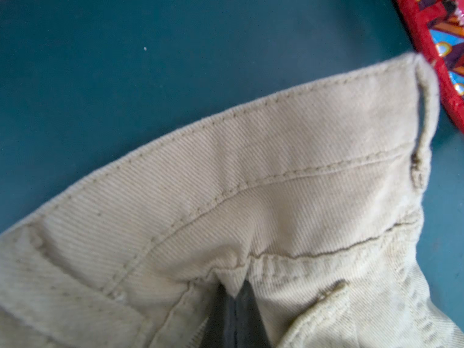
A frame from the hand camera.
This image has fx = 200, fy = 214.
the sewn patch pocket at <321, 339> distance (gripper tips): 2 inches
fingertips → the cloth at <276, 195>: 2 inches
